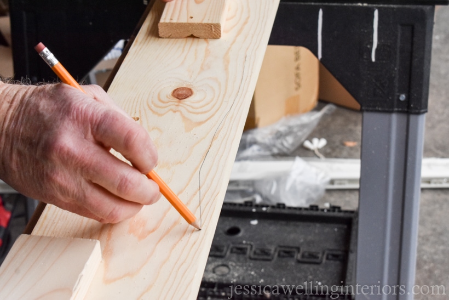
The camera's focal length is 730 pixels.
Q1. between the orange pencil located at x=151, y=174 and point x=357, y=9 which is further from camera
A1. point x=357, y=9

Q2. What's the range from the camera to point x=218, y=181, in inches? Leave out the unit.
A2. 19.0

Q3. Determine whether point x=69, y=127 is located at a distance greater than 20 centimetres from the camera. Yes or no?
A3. Yes.

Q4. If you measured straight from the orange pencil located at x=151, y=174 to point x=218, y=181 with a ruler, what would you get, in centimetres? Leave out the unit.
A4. 4.8

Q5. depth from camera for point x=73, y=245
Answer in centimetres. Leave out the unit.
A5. 45.7

